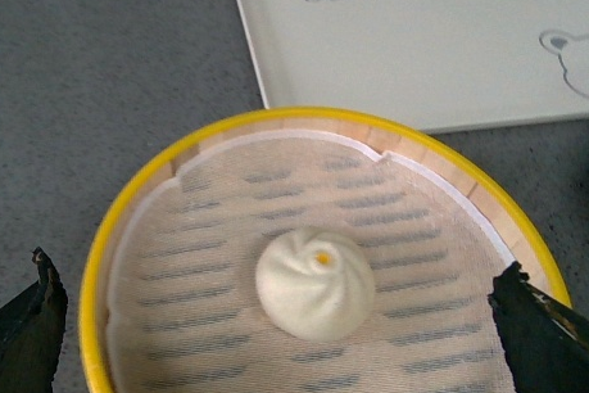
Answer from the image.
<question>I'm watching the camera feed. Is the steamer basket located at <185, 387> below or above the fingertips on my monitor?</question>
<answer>below</answer>
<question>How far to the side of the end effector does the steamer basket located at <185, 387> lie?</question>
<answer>left by 2.8 cm</answer>
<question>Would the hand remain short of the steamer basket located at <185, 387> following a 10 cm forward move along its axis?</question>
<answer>nope</answer>
